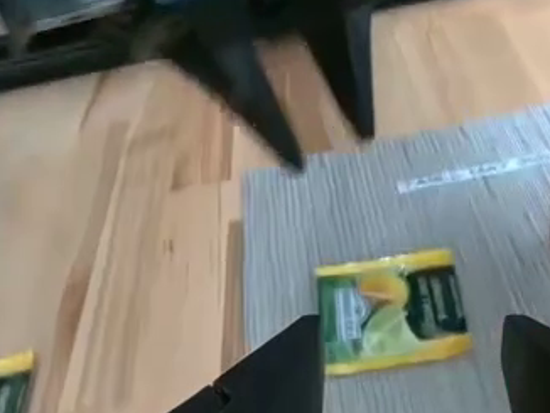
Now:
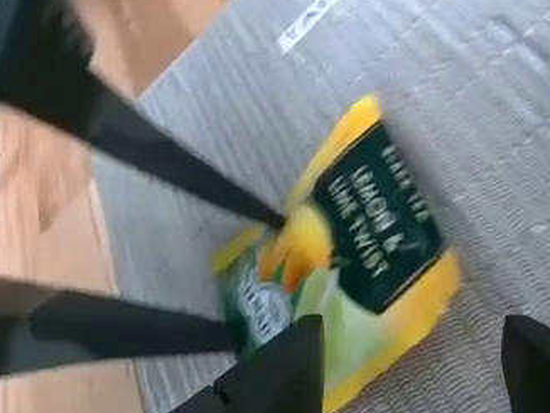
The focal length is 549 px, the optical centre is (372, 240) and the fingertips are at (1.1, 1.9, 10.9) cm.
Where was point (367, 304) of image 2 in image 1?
[416, 334]
